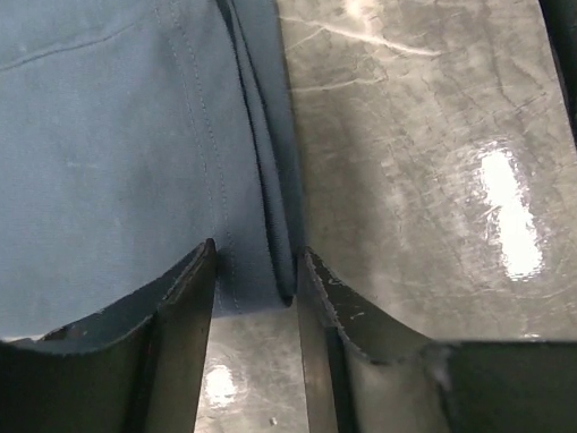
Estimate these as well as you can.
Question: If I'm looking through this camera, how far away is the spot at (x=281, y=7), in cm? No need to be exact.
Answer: 14

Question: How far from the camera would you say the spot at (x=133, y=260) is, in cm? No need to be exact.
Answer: 17

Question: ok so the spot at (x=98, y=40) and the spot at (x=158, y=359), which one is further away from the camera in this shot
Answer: spot at (x=98, y=40)

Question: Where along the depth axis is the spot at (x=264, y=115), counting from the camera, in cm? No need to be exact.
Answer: 14

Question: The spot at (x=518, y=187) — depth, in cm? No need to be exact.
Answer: 14

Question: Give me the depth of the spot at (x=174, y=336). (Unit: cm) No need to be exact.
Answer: 9

